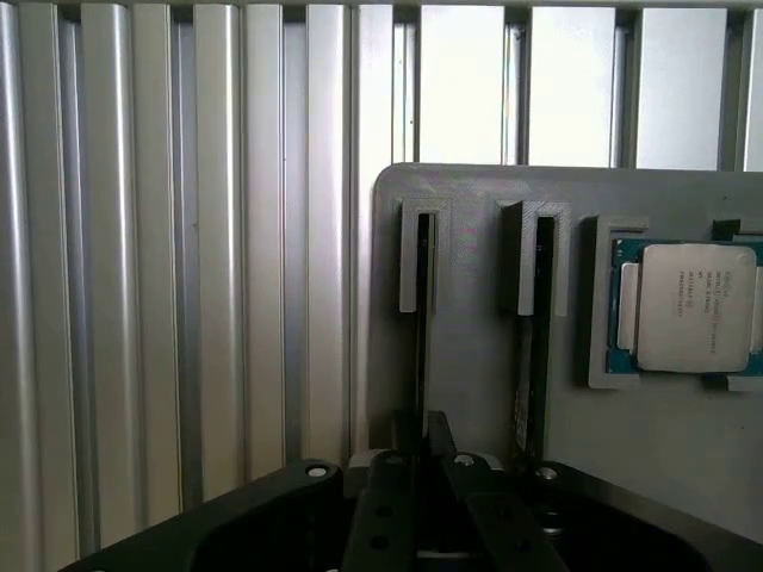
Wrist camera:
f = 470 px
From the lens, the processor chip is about 0.15m away.
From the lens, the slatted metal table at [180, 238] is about 0.17m away.
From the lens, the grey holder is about 0.16m away.
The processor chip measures 0.04m across.
